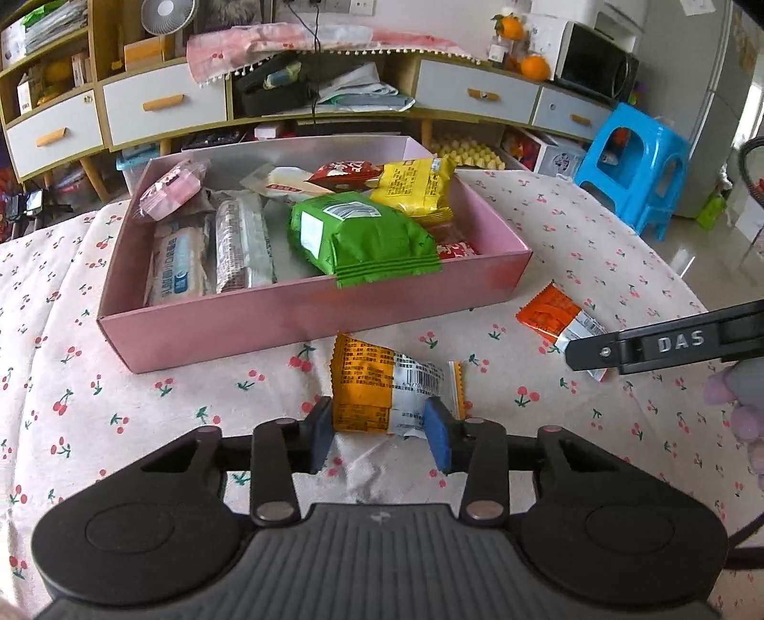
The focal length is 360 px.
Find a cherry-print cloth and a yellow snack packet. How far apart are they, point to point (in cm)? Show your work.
Cherry-print cloth: at (86, 429), depth ≈ 13.2 cm
Yellow snack packet: at (380, 388), depth ≈ 14.9 cm
Offset across the image ≈ 15.6 cm
Depth offset = 14.9 − 13.2 = 1.7 cm
Total distance = √(offset across the image² + depth offset²) = √(15.6² + 1.7²) = 15.7 cm
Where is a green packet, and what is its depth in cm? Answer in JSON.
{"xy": [359, 240], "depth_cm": 16.7}
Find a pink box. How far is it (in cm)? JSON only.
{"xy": [298, 311], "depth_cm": 17.1}
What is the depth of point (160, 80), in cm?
62.4
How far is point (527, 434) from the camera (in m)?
0.17
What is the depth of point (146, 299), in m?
0.17
